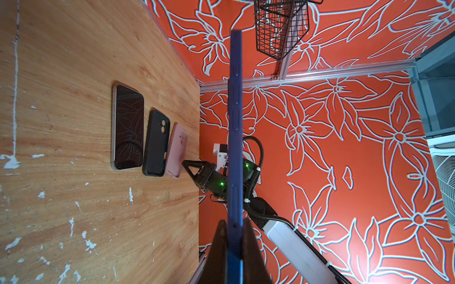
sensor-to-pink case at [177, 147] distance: 51 cm
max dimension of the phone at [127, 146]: 15 cm
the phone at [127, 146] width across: 6 cm
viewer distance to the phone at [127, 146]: 30 cm
